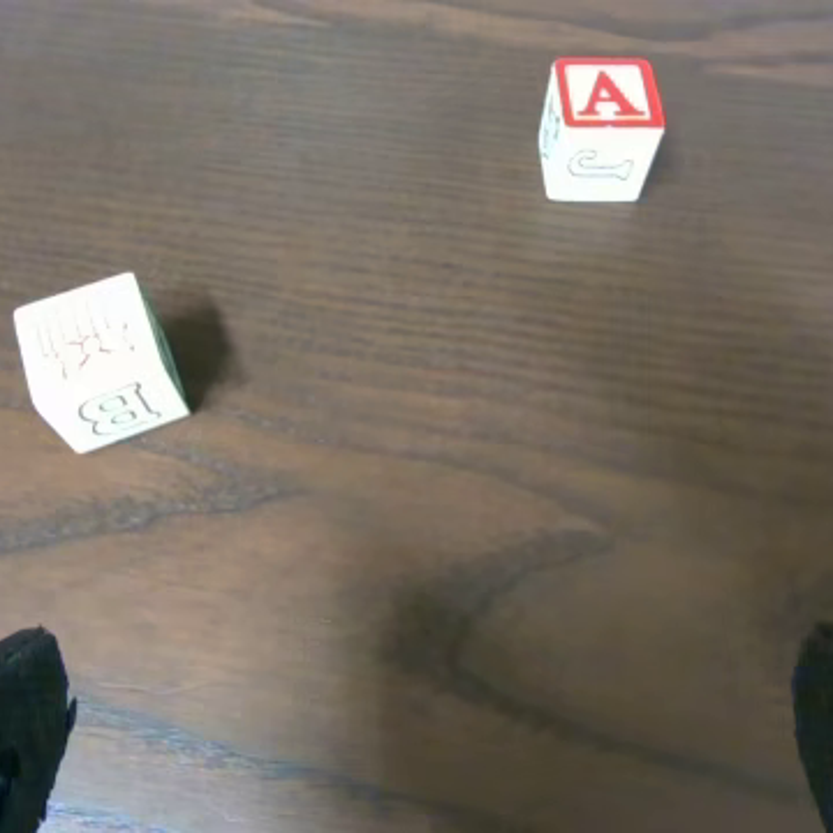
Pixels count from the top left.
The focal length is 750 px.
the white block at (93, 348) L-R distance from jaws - Left 7.9 cm
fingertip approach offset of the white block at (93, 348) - 9.8 cm
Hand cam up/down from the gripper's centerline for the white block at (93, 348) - Up
